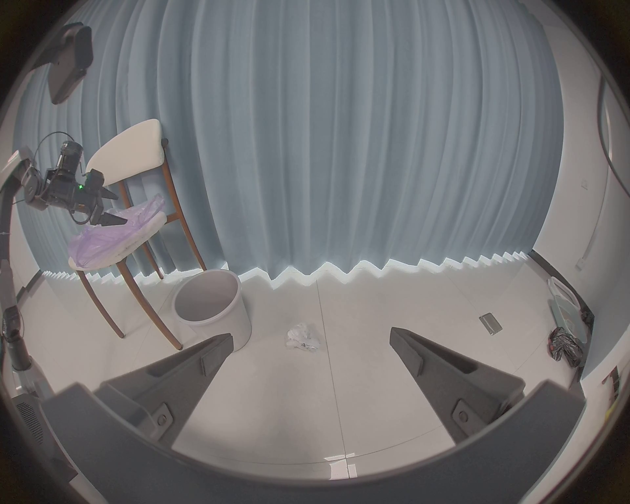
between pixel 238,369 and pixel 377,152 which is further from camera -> pixel 377,152
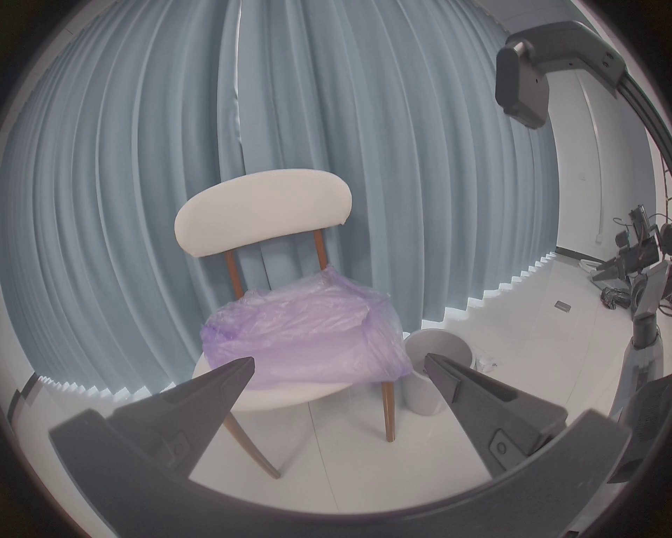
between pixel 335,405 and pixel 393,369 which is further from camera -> pixel 335,405
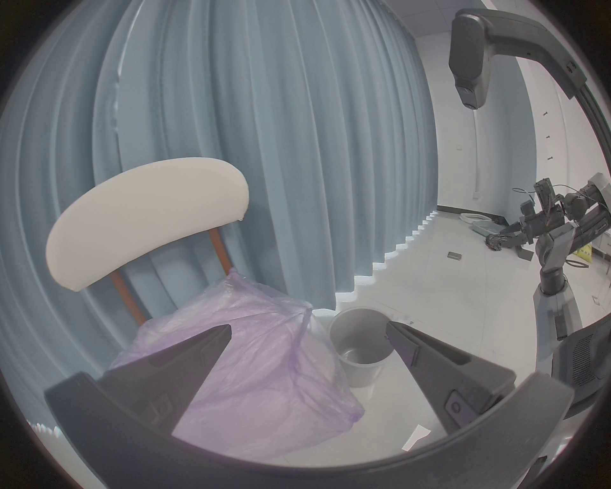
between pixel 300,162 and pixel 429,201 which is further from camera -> pixel 429,201
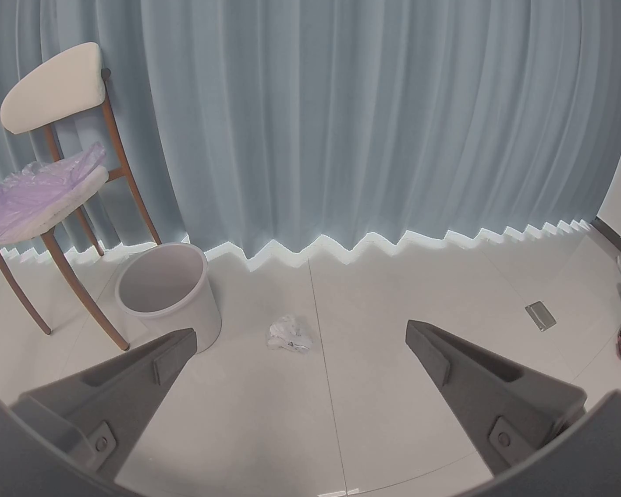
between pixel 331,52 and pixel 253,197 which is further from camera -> pixel 253,197
